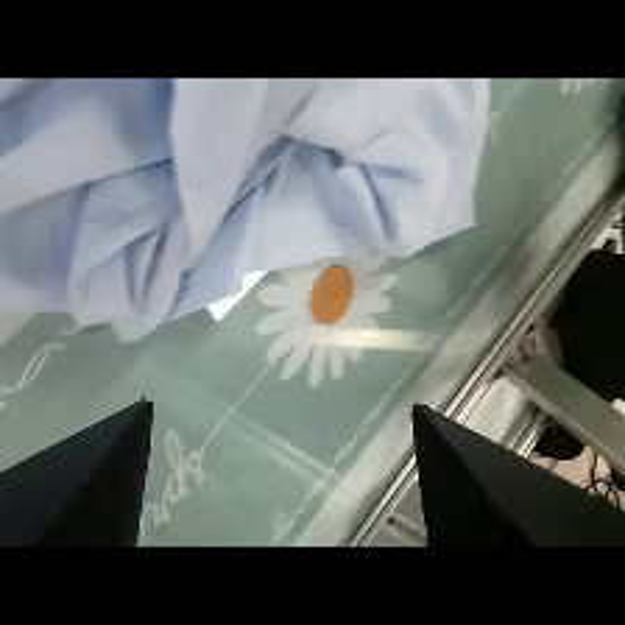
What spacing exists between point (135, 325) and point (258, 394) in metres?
0.103

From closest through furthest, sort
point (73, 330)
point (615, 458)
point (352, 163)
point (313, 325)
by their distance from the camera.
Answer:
point (73, 330) → point (352, 163) → point (313, 325) → point (615, 458)

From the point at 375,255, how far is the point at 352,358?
7.3cm

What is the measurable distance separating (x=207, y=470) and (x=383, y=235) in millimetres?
184

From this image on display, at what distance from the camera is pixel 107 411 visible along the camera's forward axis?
0.341 m

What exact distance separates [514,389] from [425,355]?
166 mm

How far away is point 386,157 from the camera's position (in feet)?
1.266

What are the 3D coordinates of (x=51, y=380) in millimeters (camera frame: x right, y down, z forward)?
(-112, 27, 315)

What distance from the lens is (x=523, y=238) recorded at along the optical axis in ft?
1.877

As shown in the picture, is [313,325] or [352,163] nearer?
[352,163]

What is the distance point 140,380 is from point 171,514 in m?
0.091

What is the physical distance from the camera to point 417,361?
0.516 meters

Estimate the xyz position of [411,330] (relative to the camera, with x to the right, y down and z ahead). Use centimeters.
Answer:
(9.0, 0.5, 49.9)

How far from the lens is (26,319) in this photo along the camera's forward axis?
299 millimetres

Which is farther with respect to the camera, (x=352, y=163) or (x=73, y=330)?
(x=352, y=163)

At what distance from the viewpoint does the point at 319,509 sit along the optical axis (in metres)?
0.484

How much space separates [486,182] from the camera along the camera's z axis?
513mm

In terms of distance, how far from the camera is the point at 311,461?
46.3 centimetres

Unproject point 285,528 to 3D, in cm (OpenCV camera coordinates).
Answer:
(-0.3, 14.2, 46.4)

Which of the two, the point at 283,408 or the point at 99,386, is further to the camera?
the point at 283,408

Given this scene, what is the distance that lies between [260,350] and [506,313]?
0.913 ft

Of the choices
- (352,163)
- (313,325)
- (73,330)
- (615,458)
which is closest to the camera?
(73,330)

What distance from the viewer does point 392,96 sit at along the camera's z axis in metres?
0.367
